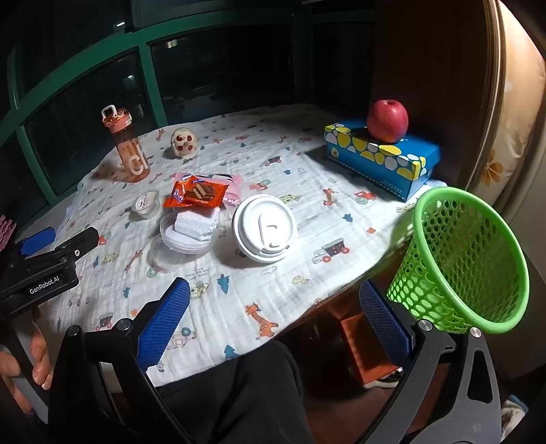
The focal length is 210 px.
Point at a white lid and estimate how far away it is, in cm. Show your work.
Location: (264, 227)
Opposite edges: (234, 210), (291, 245)
Size in the image = sqrt((291 - 234)^2 + (245 - 210)^2) = 67 px
True size ≈ 8.7 cm
Depth = focal length * true size / size in the image = 210 * 8.7 / 67 = 27.3 cm
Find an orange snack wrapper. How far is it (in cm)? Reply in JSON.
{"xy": [196, 195], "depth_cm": 30.9}
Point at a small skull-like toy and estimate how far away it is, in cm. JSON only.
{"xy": [184, 142], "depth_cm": 52.5}
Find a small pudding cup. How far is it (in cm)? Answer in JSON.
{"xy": [147, 205], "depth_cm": 38.3}
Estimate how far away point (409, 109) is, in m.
0.36
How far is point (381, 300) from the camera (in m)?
0.08
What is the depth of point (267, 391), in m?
0.24
